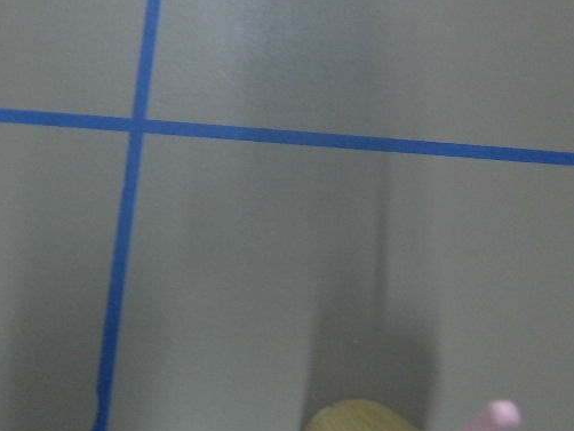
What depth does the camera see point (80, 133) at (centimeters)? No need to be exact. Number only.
37
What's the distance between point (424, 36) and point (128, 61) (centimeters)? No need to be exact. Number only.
22
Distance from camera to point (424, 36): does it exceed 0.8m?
No.
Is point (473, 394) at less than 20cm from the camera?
No.
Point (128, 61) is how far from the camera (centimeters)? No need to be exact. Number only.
38
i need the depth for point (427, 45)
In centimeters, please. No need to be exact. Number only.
40
